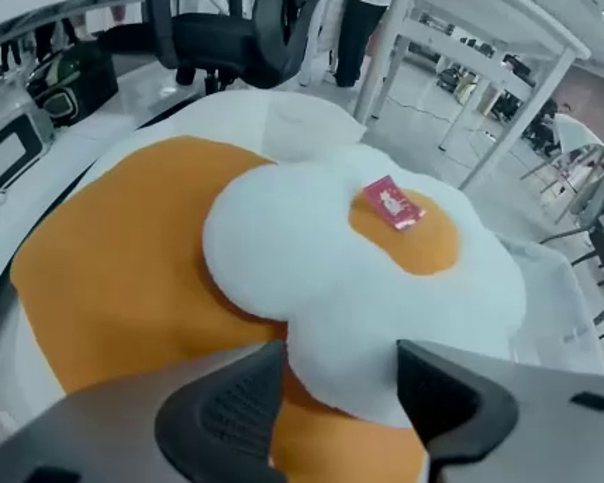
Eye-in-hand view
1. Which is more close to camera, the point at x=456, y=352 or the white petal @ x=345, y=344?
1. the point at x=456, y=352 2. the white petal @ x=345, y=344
1. the point at x=456, y=352
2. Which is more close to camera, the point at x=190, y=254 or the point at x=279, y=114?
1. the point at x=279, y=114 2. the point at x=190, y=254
2. the point at x=190, y=254
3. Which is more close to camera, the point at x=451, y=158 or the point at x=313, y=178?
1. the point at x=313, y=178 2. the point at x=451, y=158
1. the point at x=313, y=178
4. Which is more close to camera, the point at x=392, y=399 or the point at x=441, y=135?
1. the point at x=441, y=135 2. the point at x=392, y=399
2. the point at x=392, y=399
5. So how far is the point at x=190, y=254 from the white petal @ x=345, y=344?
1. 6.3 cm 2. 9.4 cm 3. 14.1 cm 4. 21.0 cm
3. 14.1 cm
